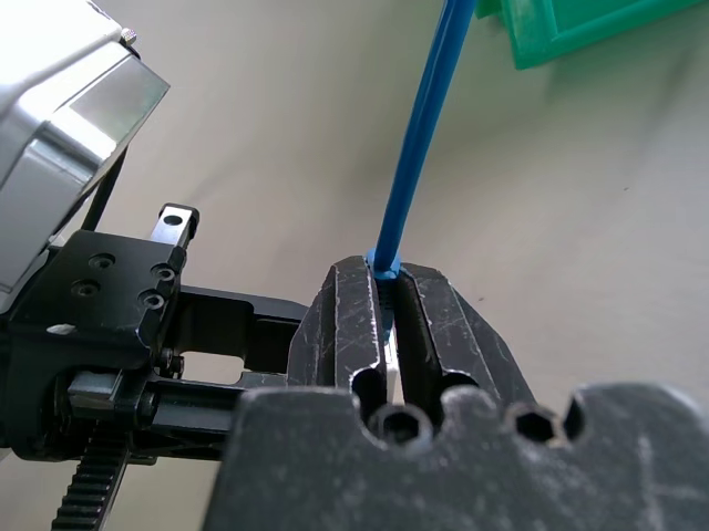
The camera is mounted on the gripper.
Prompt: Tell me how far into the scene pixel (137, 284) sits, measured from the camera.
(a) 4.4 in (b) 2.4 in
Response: (a) 4.4 in

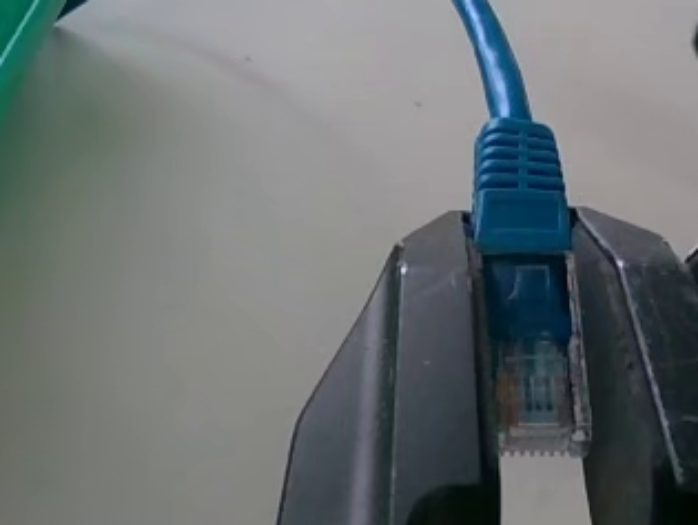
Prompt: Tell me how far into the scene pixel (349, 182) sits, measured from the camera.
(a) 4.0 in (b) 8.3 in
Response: (b) 8.3 in

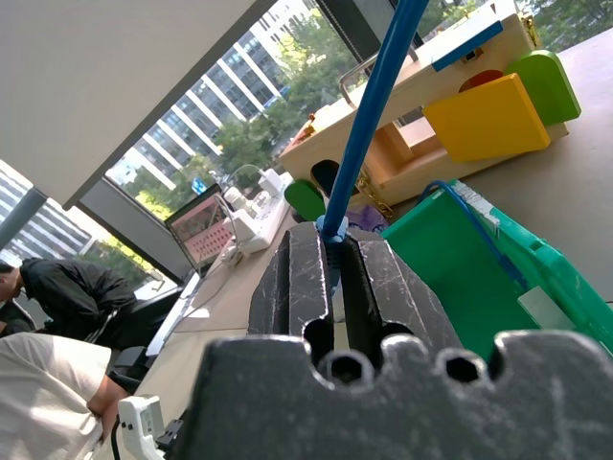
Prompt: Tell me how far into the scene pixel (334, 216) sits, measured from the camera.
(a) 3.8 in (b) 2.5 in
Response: (a) 3.8 in

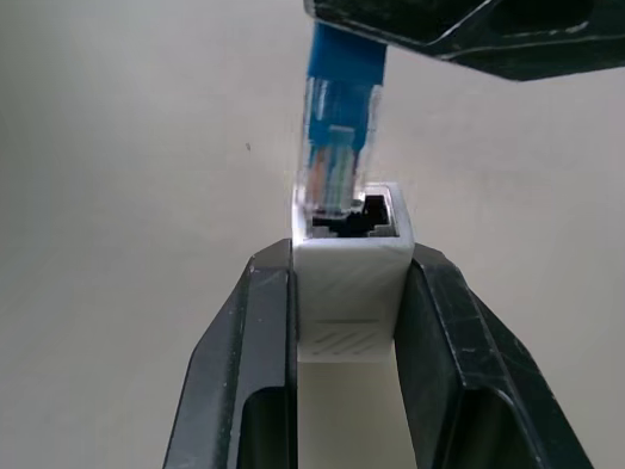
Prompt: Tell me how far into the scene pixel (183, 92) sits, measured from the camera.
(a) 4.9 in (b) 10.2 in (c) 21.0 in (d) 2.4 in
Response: (a) 4.9 in

